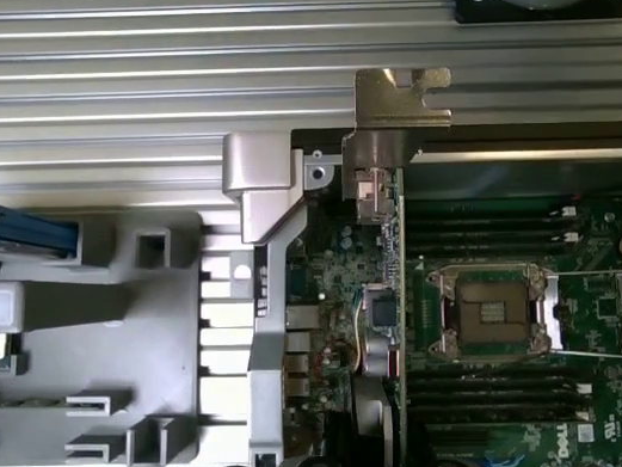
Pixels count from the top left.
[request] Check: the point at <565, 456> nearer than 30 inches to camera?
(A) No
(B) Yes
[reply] B
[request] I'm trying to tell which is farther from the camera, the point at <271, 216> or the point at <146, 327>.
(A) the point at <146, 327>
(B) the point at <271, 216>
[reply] A
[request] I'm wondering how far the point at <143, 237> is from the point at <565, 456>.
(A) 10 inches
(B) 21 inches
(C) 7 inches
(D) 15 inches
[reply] D
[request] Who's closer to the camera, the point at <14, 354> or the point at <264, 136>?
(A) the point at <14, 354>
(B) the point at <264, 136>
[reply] B
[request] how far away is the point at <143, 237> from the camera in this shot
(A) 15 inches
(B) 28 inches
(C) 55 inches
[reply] A
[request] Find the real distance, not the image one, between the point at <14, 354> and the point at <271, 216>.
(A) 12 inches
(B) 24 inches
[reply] A
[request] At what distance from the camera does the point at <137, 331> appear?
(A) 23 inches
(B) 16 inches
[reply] B
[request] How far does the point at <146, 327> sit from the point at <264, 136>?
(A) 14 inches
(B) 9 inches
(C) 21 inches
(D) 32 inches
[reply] B
